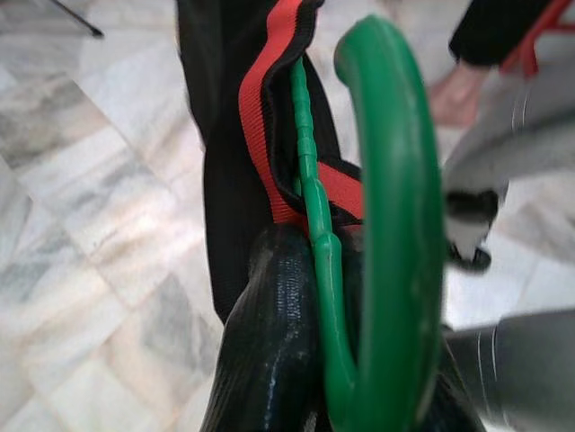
> The spot at pixel (130, 199) is how far from the camera? Reply in plain English.
Maybe 95.8 cm.
> Between the spot at pixel (313, 157) and the spot at pixel (460, 83), which is at greater depth? Reply in plain English.
The spot at pixel (460, 83), I'd say.
> What is the Euclidean distance between the spot at pixel (165, 112) and the spot at pixel (1, 158)? Reply in plain English.
Around 48.5 cm, point to point.
> what depth is the spot at pixel (165, 112) at
Reply in plain English.
Roughly 104.8 cm.
> Looking at this photo, what's the depth of the spot at pixel (526, 304)? Reply in plain English.
78.5 cm, roughly.
